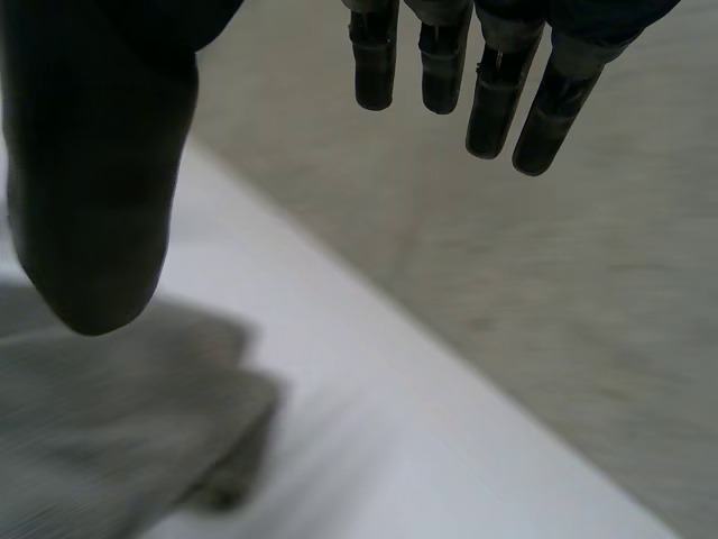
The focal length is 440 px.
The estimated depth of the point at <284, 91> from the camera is 82.3 centimeters.
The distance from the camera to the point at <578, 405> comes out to 66.5 centimeters.
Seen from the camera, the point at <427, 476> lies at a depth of 50.7 centimeters.
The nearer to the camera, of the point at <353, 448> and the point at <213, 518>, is the point at <213, 518>.
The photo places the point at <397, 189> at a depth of 74.8 centimeters.
